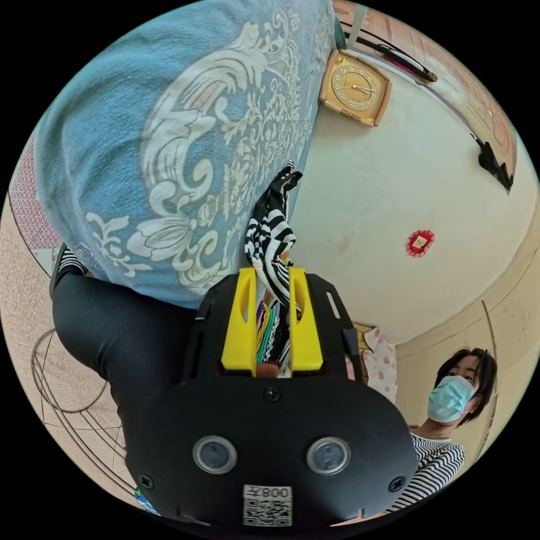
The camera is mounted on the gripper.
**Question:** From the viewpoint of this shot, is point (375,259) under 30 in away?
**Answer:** no

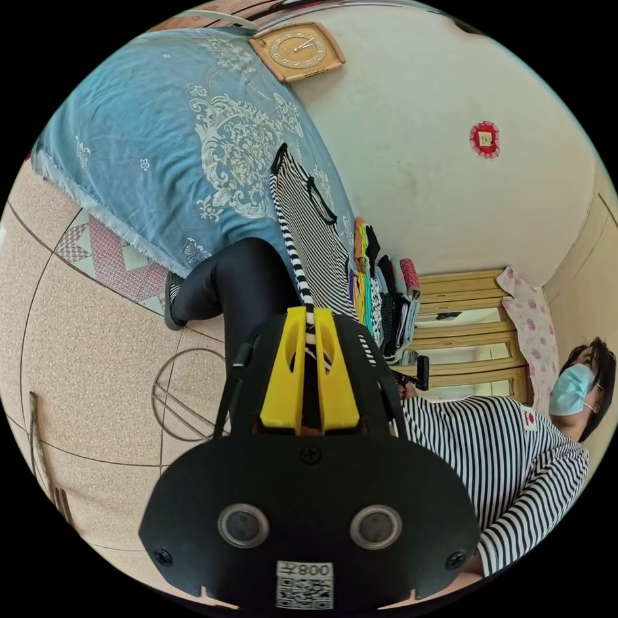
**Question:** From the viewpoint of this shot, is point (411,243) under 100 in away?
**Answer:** yes

